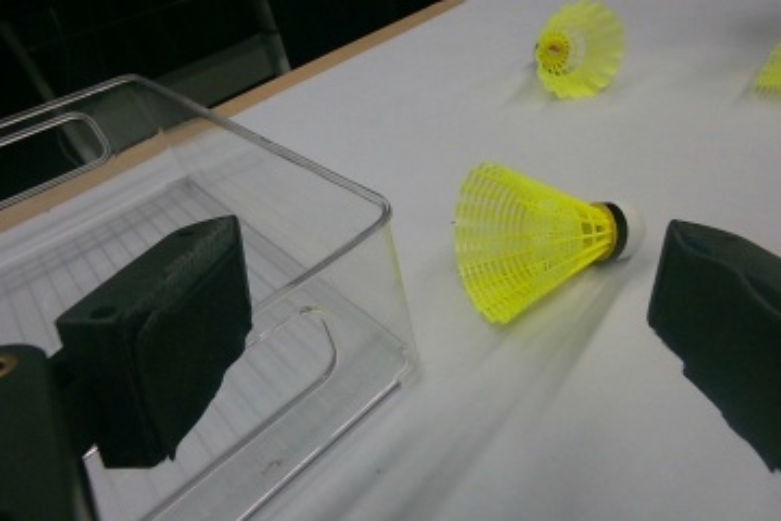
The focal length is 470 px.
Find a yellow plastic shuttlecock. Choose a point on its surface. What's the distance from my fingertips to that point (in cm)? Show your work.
Where the fingertips would meet: at (439, 240), depth ≈ 10.8 cm
Yellow plastic shuttlecock: at (532, 233), depth ≈ 19.3 cm
Ahead = object depth - fingertip depth = 19.3 - 10.8 = 8.5 cm
Right of the fingertips ≈ 4.2 cm
Down from the fingertips ≈ -0.7 cm
Total distance = sqrt(ahead^2 + right^2 + down^2) = sqrt(8.5^2 + 4.2^2 + (-0.7)^2) = 9.5 cm
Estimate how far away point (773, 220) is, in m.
0.225
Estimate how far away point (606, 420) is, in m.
0.165
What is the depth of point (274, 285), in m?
0.241
